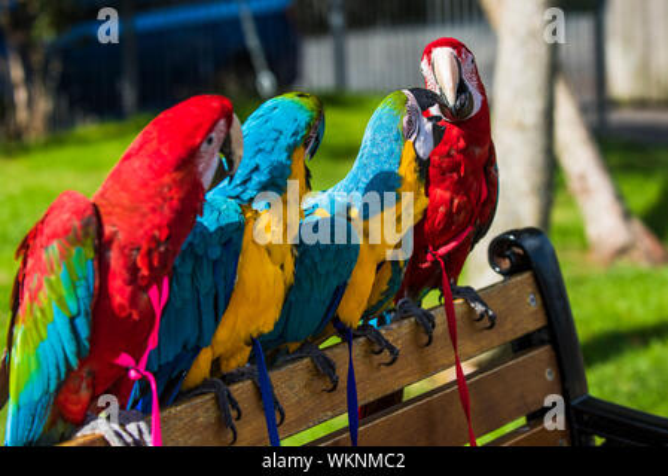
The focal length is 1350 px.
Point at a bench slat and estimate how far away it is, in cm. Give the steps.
Pixel: (368, 371)
Endpoints: (69, 442), (542, 308)
Size in the image = sqrt((542 - 69)^2 + (442 - 308)^2) = 492 px
True size: about 65.0 cm
Distance = focal length * true size / size in the image = 1350 * 65.0 / 492 = 178.4 cm
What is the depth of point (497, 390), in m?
1.957
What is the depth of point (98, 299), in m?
1.501
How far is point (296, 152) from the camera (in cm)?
171.5
